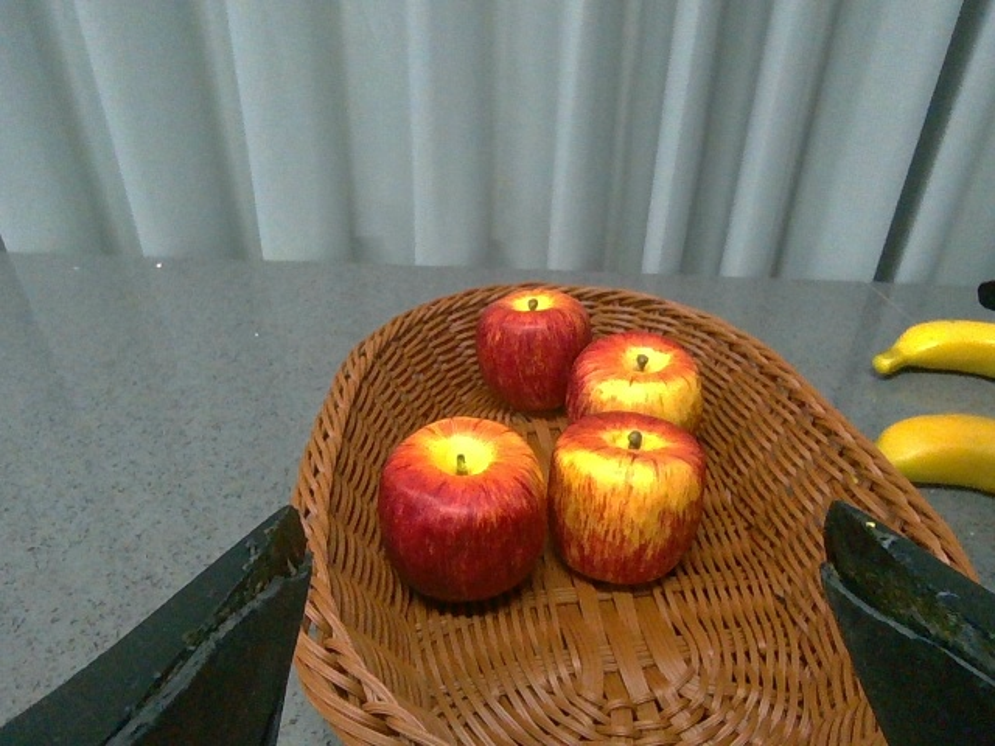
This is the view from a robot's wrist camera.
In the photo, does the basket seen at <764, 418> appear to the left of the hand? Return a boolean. false
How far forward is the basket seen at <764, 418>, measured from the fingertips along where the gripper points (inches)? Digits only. 7.5
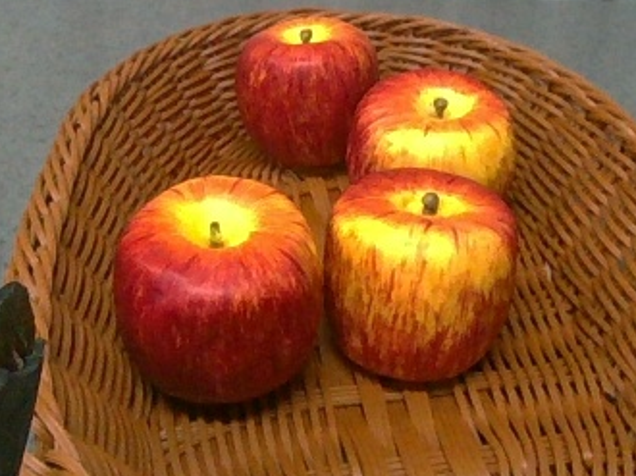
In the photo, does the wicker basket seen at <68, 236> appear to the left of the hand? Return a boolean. true
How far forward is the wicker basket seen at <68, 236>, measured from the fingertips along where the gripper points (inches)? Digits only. 5.3
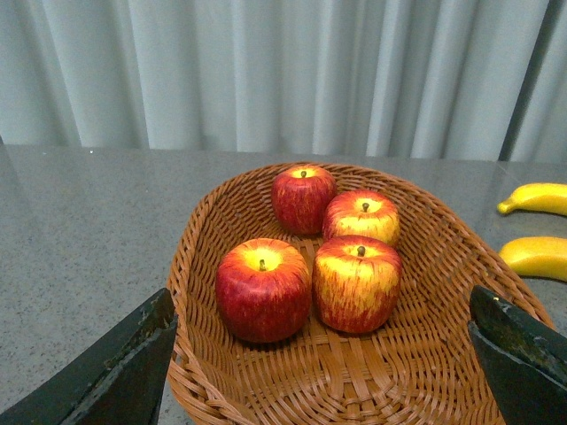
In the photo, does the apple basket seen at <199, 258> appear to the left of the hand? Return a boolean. true
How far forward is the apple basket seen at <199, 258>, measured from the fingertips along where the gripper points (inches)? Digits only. 5.9
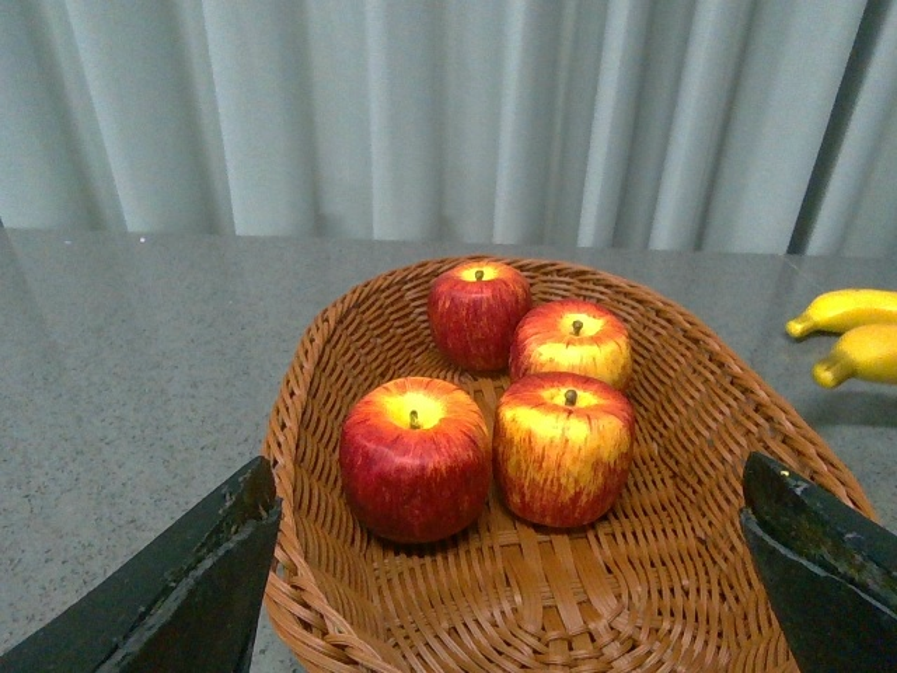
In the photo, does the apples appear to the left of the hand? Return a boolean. false
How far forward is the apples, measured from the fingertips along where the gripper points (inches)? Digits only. 4.3
